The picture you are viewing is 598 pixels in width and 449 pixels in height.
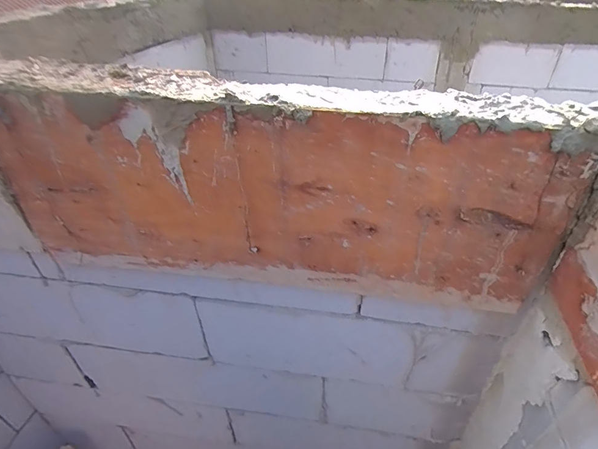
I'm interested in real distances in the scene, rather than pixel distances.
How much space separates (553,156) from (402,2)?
1.428 m

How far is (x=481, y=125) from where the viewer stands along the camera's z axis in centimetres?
37.8

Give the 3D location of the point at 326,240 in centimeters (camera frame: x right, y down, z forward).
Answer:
(4.3, 2.4, 53.0)

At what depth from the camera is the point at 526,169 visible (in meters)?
0.396

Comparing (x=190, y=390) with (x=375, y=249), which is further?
(x=190, y=390)

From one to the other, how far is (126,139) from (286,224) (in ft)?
0.782

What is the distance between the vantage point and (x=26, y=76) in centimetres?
50.4

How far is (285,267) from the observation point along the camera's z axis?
579 millimetres

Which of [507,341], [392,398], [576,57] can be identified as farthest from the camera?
[576,57]

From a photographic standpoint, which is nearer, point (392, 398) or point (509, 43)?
point (392, 398)

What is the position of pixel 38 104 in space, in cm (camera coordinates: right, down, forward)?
(-32.8, -15.1, 48.1)

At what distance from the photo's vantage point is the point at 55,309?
0.772 meters

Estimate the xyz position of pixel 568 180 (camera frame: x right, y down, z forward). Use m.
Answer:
(0.315, -0.052, 0.392)

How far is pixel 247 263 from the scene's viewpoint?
58.9 cm

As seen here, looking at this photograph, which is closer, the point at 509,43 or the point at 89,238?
the point at 89,238

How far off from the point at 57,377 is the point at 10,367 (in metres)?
0.123

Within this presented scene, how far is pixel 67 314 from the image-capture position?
776 millimetres

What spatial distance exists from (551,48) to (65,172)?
5.957ft

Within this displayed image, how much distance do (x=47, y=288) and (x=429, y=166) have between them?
73.0 cm

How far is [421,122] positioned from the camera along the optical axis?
39.6cm

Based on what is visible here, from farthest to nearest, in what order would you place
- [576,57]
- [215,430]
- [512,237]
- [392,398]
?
[576,57] → [215,430] → [392,398] → [512,237]

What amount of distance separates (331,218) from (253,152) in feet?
0.456

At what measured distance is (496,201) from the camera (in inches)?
16.95
